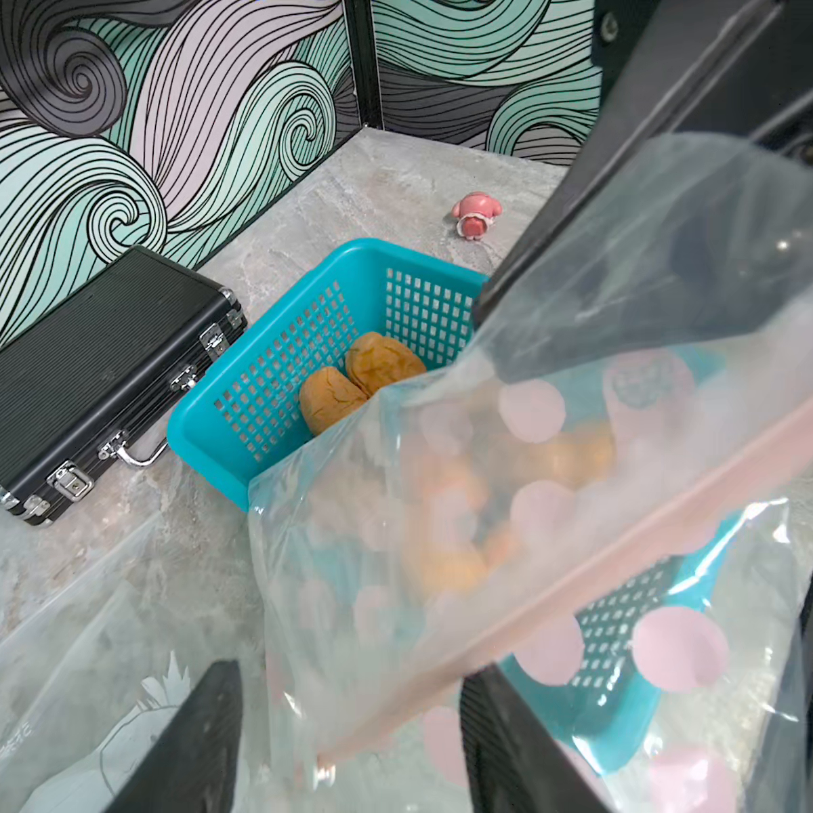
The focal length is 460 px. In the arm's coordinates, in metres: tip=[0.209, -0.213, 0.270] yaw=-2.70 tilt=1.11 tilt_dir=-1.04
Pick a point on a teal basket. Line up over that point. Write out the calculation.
Teal basket: at (382, 289)
Where the gripper would land: (423, 742)
Error right in the picture ≈ -0.003 m
Error up in the picture ≈ 0.354 m
Picture right, in the arm's axes = (cos(yaw), sin(yaw)) = (cos(-2.70), sin(-2.70)) = (-0.904, -0.427)
Picture up, in the arm's axes = (-sin(yaw), cos(yaw)) = (0.427, -0.904)
Move = error right * picture right + error up * picture up = -0.003 * (-0.904, -0.427) + 0.354 * (0.427, -0.904) = (0.154, -0.319) m
Goal = tip + move = (0.209, -0.213) + (0.154, -0.319) = (0.363, -0.532) m
Length of the move = sqrt(0.154^2 + (-0.319)^2) = 0.354 m
Lined up to begin with (within 0.02 m)? 0.354 >= 0.02, so no
